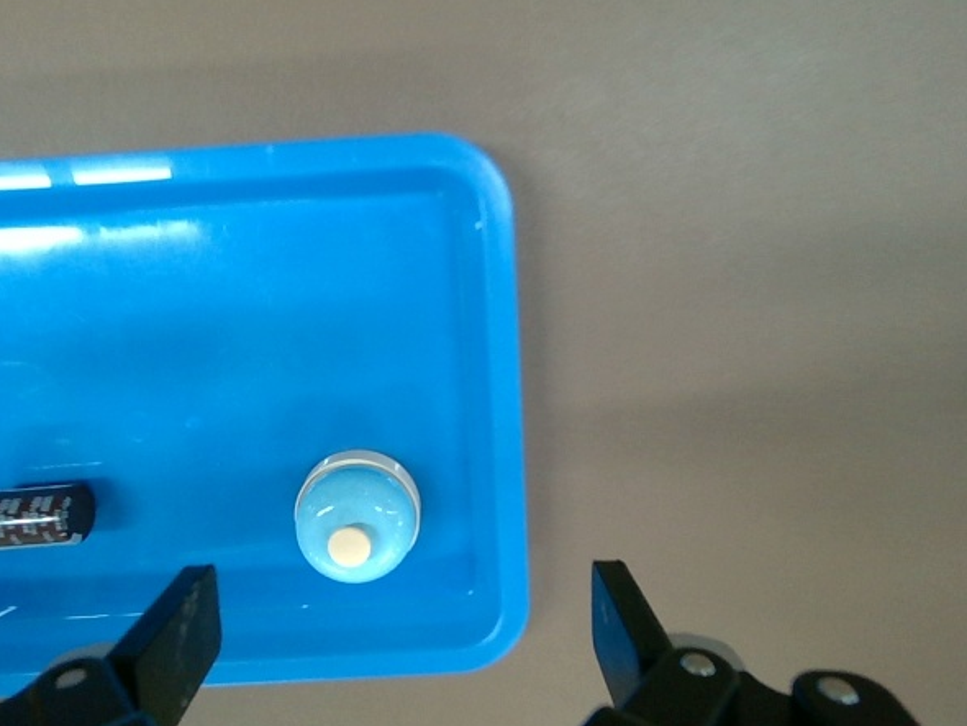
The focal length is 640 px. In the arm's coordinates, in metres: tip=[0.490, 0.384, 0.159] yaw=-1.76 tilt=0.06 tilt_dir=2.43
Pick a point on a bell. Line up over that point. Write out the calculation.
Bell: at (354, 513)
Where the gripper would land: (432, 405)
Offset right in the image ≈ -0.035 m
Offset up in the image ≈ -0.043 m
Image right, in the arm's axes = (cos(yaw), sin(yaw)) = (cos(-1.76), sin(-1.76)) = (-0.188, -0.982)
Image up, in the arm's axes = (-sin(yaw), cos(yaw)) = (0.982, -0.188)
Move = offset right × image right + offset up × image up = -0.035 × (-0.188, -0.982) + (-0.043) × (0.982, -0.188) = (-0.036, 0.042) m
Goal = tip + move = (0.490, 0.384) + (-0.036, 0.042) = (0.454, 0.426) m
Length of the move = √((-0.036)² + 0.042²) = 0.055 m
Lined up before moving (within 0.02 m)? 0.055 ≥ 0.02, so no
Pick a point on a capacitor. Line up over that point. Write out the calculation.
Capacitor: at (35, 517)
Where the gripper would land: (432, 405)
Offset right in the image ≈ -0.193 m
Offset up in the image ≈ -0.048 m
Image right, in the arm's axes = (cos(yaw), sin(yaw)) = (cos(-1.76), sin(-1.76)) = (-0.188, -0.982)
Image up, in the arm's axes = (-sin(yaw), cos(yaw)) = (0.982, -0.188)
Move = offset right × image right + offset up × image up = -0.193 × (-0.188, -0.982) + (-0.048) × (0.982, -0.188) = (-0.011, 0.199) m
Goal = tip + move = (0.490, 0.384) + (-0.011, 0.199) = (0.479, 0.583) m
Length of the move = √((-0.011)² + 0.199²) = 0.199 m
Lined up before moving (within 0.02 m)? 0.199 ≥ 0.02, so no
